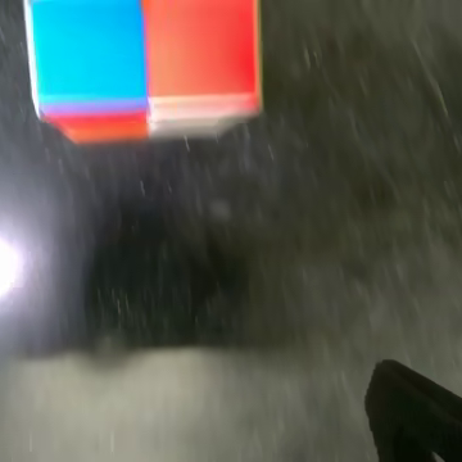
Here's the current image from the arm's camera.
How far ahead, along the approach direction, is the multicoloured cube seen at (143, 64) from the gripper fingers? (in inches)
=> Approximately 0.9 inches.
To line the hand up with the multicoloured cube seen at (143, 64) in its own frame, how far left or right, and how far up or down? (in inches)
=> Left by 0.3 inches; up by 2.5 inches.
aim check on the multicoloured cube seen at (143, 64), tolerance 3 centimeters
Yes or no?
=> No.
